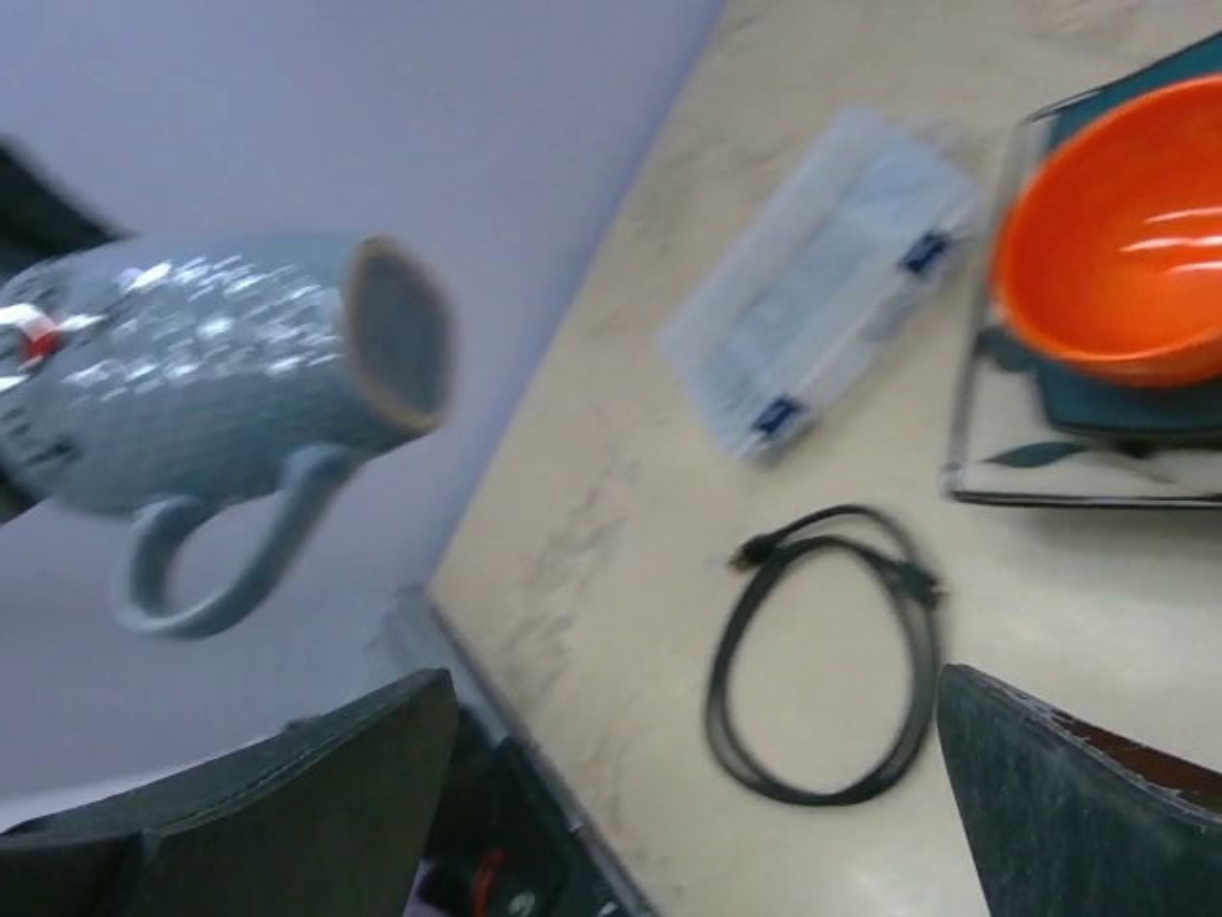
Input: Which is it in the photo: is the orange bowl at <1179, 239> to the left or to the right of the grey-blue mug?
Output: right
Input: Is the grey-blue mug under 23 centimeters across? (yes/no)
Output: yes
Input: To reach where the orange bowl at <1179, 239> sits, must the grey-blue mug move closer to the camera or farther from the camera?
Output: farther
